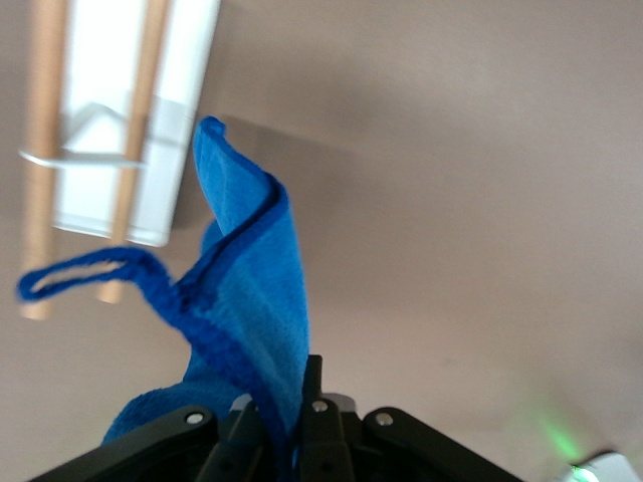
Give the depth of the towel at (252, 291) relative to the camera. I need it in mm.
177mm
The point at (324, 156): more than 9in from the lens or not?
yep
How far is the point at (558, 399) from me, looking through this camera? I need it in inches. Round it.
31in
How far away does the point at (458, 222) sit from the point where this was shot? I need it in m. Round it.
0.49m
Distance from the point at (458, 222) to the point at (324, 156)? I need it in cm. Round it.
20cm
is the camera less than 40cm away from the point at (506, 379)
nope
